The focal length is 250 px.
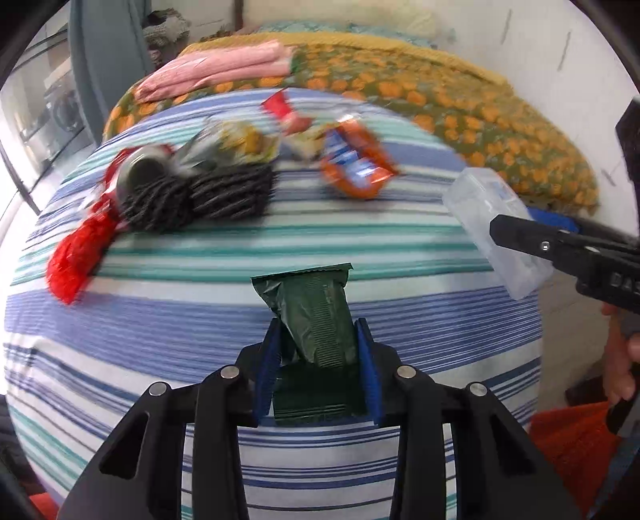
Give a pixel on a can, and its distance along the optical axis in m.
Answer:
[140,176], 0.151 m

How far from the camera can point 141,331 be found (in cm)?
12.8

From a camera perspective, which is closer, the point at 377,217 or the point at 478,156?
the point at 377,217

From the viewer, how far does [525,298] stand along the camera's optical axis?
158 mm

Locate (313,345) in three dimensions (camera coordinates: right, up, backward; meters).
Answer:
(-0.002, -0.033, -0.103)

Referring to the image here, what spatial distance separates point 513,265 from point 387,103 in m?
0.424

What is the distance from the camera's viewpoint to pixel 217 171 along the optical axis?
0.149 m

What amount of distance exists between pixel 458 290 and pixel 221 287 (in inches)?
6.53

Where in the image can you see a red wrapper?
(76,252)

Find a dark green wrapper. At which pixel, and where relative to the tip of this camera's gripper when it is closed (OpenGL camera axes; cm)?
[316, 316], offset (-0.1, 1.3, 2.2)

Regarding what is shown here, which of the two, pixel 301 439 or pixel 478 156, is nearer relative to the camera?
pixel 301 439

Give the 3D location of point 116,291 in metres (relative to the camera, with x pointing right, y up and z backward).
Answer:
(-0.157, -0.018, -0.141)

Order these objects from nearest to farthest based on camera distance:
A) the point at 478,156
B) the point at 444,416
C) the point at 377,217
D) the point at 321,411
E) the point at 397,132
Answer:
the point at 444,416 < the point at 321,411 < the point at 377,217 < the point at 397,132 < the point at 478,156

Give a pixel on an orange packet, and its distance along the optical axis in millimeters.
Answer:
[356, 164], 183 millimeters

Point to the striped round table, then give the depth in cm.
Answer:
(240, 264), 16.1 cm

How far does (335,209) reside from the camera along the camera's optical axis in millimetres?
193

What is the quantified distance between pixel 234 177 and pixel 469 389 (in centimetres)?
16.7

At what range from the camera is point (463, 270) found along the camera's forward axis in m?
0.169

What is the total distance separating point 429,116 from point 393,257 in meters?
0.422

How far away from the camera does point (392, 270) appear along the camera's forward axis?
0.543 feet

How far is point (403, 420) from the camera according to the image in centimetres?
6.1

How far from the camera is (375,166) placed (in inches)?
6.95
